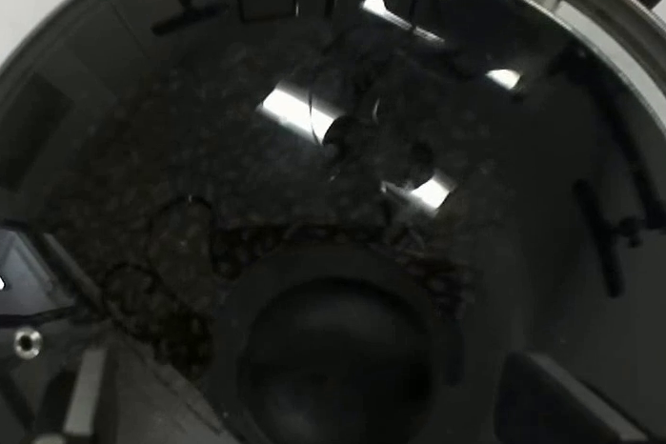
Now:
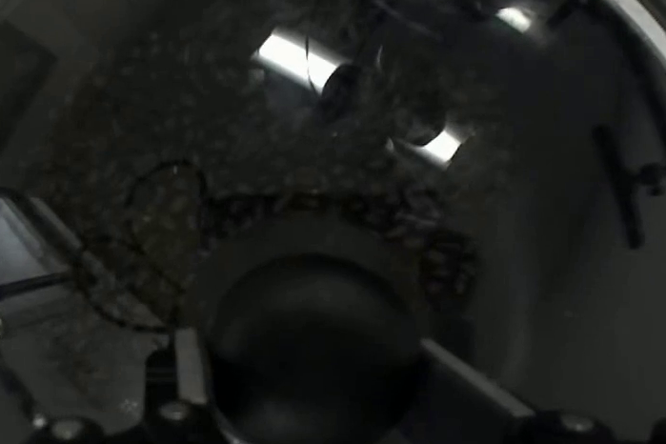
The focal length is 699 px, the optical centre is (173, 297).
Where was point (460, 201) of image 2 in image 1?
[461, 233]
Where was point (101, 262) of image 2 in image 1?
[120, 285]
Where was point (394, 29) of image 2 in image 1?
[402, 70]
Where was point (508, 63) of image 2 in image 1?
[509, 108]
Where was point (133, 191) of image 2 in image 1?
[149, 218]
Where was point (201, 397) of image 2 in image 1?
on the gripper
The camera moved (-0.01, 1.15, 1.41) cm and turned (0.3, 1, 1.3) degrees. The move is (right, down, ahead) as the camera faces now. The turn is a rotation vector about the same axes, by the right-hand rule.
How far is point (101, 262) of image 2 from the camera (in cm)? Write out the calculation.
Same point in image 1: (120, 285)
Lens distortion: small
Without the rotation = (120, 285) rotated by (-0.3, -1, -1.3) degrees = (108, 290)
Parallax in y = 290 - 262 = 28 px
Pixels from centre = 290 - 297 = -7 px
Depth = (focal length * move down - pixels from centre * move ahead) / parallax = (699 * 1.15 - (-7) * 1.41) / 28 = (803.85 - (-9.87)) / 28 = 813.72 / 28 = 29.1 cm
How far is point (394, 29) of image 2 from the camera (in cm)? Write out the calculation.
Same point in image 1: (402, 70)
Lens distortion: small
Without the rotation = (402, 70) rotated by (-0.3, -1, -1.3) degrees = (383, 70)
Parallax in y = 70 - 29 = 41 px
Pixels from centre = 70 - 297 = -227 px
Depth = (focal length * move down - pixels from centre * move ahead) / parallax = (699 * 1.15 - (-227) * 1.41) / 41 = (803.85 - (-320.07)) / 41 = 1123.92 / 41 = 27.4 cm
